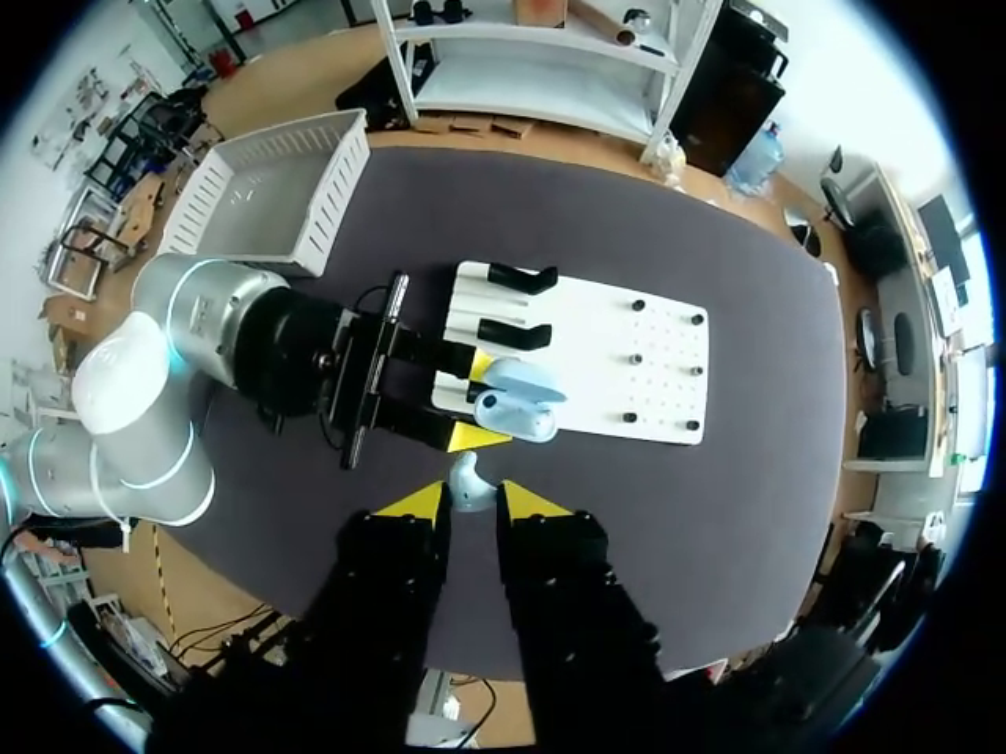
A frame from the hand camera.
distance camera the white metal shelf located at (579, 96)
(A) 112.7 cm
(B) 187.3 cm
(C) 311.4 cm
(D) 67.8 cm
A
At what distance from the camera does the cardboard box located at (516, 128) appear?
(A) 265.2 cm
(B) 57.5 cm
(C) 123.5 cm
C
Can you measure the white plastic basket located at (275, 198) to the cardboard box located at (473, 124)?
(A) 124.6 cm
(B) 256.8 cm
A
